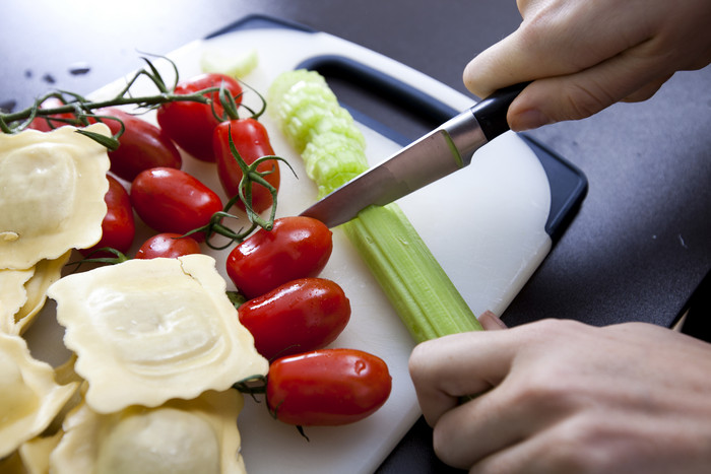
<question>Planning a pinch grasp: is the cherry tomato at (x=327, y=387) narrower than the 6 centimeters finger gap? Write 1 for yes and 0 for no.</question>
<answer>1</answer>
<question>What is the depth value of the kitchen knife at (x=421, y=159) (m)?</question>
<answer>It's 0.344 meters away.</answer>
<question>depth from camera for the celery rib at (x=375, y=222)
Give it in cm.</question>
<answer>35.4 centimeters.</answer>
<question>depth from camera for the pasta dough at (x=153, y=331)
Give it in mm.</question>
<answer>The pasta dough at (x=153, y=331) sits about 299 millimeters away.</answer>
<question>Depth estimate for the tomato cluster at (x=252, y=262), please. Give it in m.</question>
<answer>0.330 meters or so.</answer>
